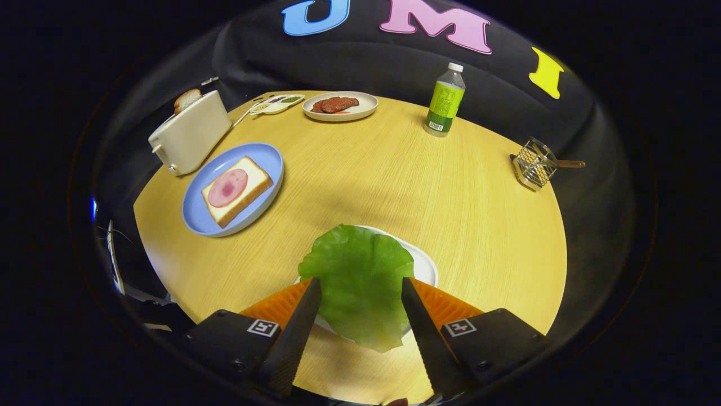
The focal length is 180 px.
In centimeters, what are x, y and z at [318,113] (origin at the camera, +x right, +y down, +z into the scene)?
(-11.9, -28.0, 39.4)

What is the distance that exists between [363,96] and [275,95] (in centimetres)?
43.5

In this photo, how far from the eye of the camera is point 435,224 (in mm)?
237

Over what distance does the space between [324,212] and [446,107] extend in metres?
0.33

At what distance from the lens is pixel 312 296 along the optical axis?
123 millimetres

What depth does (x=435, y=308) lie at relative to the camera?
0.09 metres

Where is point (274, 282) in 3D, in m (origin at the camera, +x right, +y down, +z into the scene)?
(-0.111, 0.101, 0.188)

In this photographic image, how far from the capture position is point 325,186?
0.908 ft

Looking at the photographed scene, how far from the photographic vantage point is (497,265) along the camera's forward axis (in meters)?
0.20

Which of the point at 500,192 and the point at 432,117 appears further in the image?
the point at 432,117

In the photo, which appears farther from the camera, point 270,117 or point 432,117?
point 270,117

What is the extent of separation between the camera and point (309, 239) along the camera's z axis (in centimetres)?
22.4

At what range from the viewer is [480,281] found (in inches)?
7.31

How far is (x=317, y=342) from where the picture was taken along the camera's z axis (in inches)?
5.87

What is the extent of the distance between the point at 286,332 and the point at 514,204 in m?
0.38

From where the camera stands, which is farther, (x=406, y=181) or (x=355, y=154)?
(x=355, y=154)

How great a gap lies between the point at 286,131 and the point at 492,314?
19.15 inches

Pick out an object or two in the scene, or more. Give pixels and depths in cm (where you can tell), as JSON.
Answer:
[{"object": "round pink ham slice", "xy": [227, 188], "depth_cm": 23.1}, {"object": "white tray", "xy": [426, 265], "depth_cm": 19.5}, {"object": "small divided dish", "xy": [278, 104], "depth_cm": 44.8}, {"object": "wooden-handled utensil", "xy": [566, 163]}, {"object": "lettuce leaf", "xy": [360, 282], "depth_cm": 15.5}, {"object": "reddish-brown meat patty", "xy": [336, 104], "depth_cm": 40.3}]
